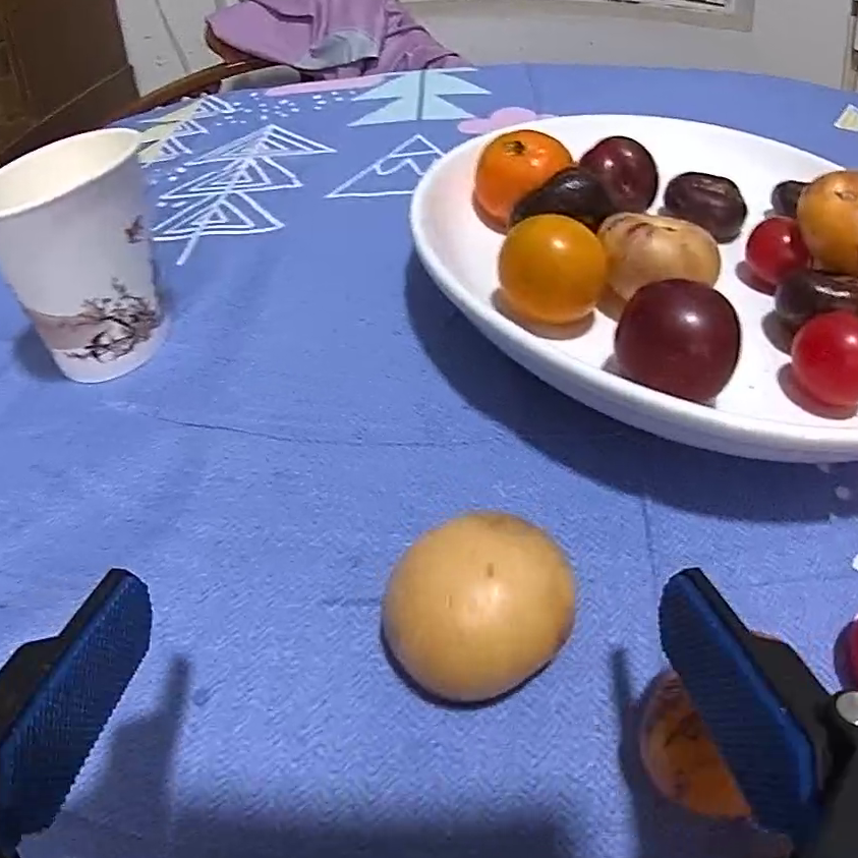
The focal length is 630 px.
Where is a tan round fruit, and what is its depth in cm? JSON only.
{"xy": [478, 608], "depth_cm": 12.1}
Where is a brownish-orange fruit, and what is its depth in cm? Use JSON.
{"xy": [677, 750], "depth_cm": 9.6}
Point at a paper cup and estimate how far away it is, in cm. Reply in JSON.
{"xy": [76, 251], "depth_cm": 18.9}
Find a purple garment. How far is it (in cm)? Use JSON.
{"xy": [331, 27], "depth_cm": 90.1}
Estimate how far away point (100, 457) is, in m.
0.197
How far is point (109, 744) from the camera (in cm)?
12.5
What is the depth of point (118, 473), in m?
0.191
